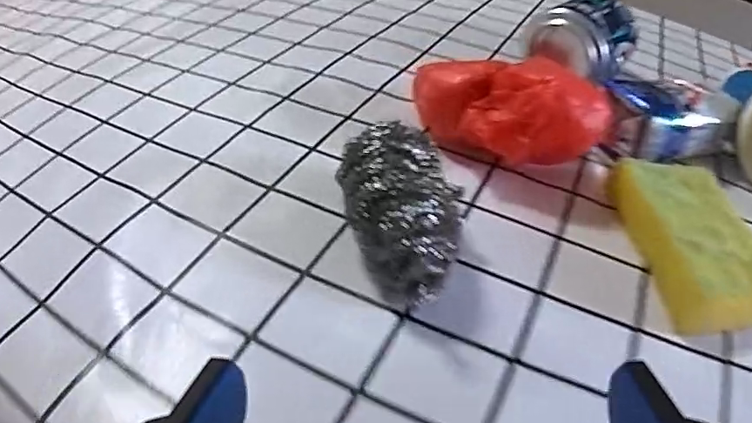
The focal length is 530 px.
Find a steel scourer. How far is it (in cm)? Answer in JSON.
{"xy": [399, 208], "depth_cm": 19.5}
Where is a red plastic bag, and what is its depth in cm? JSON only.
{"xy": [512, 108], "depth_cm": 25.4}
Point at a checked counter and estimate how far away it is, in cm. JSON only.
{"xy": [105, 152], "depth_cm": 25.6}
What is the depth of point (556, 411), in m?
0.174
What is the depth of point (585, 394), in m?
0.180
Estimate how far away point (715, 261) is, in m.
0.209
